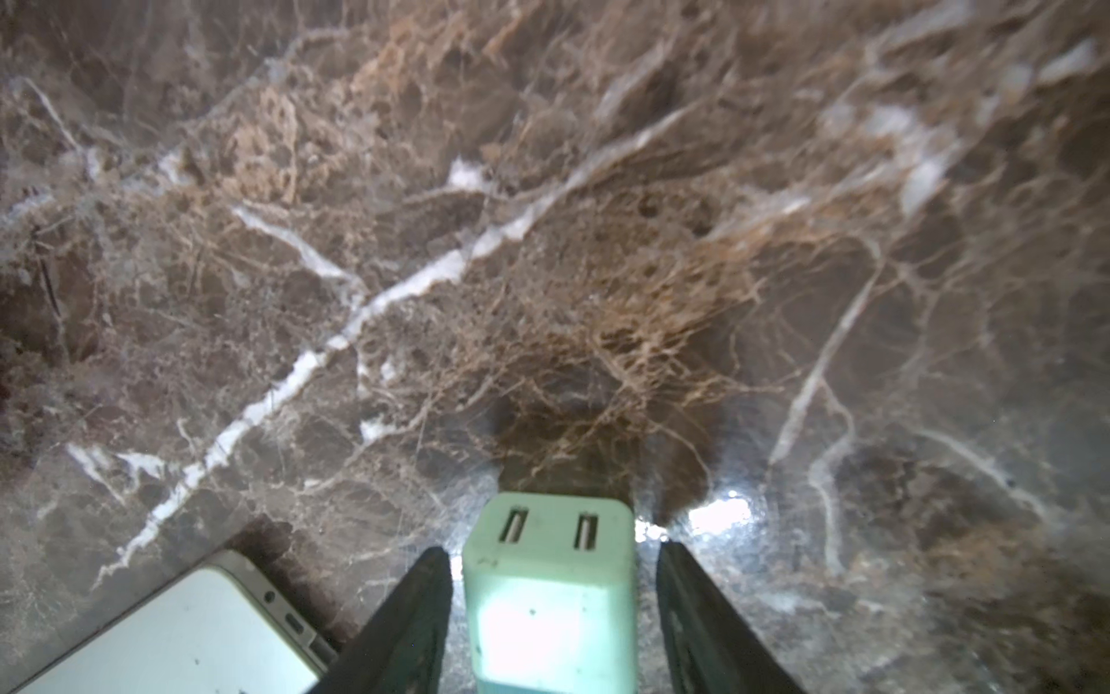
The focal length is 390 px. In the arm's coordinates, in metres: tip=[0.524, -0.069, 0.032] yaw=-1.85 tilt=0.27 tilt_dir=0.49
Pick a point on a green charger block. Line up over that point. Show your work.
Green charger block: pixel (550, 601)
Spot straight below the gripper: (555, 565)
Offset right in the image: about 0.001 m
Offset up in the image: about 0.003 m
Image right, in the arm's axes = (cos(yaw), sin(yaw)) = (cos(-1.85), sin(-1.85)) = (-0.276, -0.961)
Image up, in the arm's axes = (-sin(yaw), cos(yaw)) = (0.961, -0.276)
Move = offset right * image right + offset up * image up = 0.001 * (-0.276, -0.961) + 0.003 * (0.961, -0.276) = (0.003, -0.002) m
Target = tip + move = (0.524, -0.069) + (0.003, -0.002) = (0.527, -0.071) m
Length of the move = sqrt(0.003^2 + (-0.002)^2) = 0.004 m
Lined up before the move (within 0.02 m)? 0.004 < 0.02, so yes
